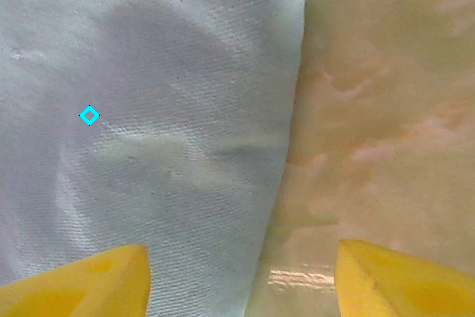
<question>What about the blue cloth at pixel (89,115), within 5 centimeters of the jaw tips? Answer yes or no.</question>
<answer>no</answer>
